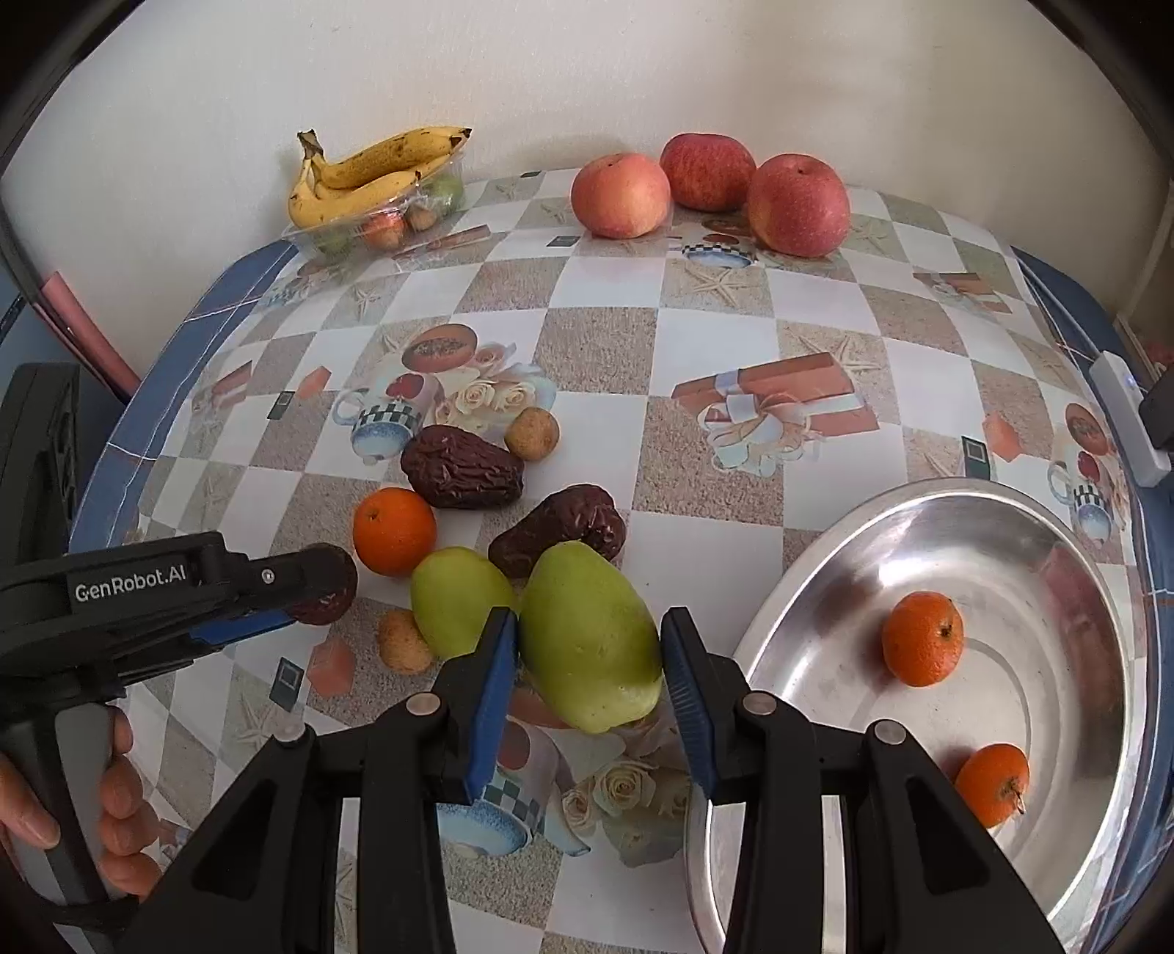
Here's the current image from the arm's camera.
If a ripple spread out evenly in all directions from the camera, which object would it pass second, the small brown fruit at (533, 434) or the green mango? the small brown fruit
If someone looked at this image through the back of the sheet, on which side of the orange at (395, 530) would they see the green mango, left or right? left
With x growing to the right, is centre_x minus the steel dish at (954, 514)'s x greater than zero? no
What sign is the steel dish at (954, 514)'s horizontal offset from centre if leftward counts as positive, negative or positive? negative
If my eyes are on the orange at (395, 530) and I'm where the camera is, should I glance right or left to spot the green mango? right
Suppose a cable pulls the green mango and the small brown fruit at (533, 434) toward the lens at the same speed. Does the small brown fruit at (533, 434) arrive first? no
